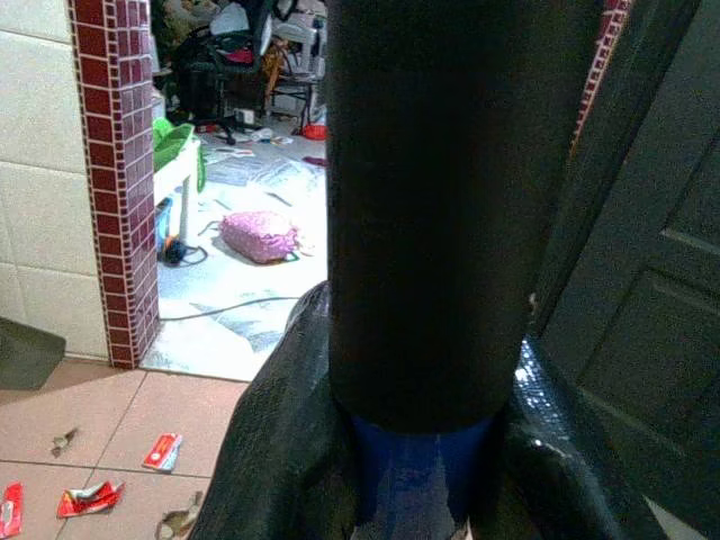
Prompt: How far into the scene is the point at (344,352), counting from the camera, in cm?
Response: approx. 5.9 centimeters

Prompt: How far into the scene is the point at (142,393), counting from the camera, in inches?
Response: approx. 42.2 inches

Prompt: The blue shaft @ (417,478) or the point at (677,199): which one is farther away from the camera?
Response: the point at (677,199)

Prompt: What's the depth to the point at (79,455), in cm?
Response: approx. 91.9 centimeters

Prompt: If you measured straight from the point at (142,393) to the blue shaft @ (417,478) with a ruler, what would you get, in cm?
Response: approx. 116.8 centimeters

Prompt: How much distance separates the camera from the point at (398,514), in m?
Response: approx. 0.065 meters

